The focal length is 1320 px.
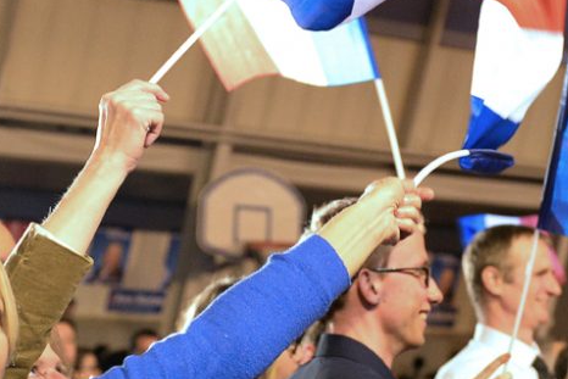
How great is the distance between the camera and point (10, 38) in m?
8.09

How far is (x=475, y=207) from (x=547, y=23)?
7.57 meters

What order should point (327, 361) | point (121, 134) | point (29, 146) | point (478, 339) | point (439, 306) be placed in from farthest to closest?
point (439, 306) > point (29, 146) > point (478, 339) > point (327, 361) > point (121, 134)

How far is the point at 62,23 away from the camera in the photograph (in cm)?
831

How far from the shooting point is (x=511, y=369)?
11.1 feet

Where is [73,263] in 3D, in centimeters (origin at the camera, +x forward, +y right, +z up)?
(191, -31, -11)

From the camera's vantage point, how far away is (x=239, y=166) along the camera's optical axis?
9013 mm

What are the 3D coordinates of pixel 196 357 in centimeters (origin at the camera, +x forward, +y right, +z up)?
(166, -11, -21)

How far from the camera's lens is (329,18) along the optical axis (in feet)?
8.97

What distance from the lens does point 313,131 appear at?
9373mm

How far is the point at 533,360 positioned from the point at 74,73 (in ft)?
17.8

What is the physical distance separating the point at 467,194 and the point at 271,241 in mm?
2155

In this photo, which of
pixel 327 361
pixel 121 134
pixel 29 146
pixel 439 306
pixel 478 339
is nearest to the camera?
pixel 121 134

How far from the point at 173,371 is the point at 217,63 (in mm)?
1708

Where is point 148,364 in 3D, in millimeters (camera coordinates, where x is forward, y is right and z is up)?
(1667, -172, -222)

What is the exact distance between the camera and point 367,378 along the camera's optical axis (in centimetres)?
252

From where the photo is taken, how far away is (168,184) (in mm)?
9124

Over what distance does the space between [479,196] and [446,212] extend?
0.42 metres

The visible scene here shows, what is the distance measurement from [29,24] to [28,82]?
0.36 meters

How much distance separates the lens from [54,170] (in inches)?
336

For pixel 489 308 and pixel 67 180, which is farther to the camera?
pixel 67 180

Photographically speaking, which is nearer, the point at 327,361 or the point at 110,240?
the point at 327,361

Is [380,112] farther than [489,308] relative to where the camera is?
Yes
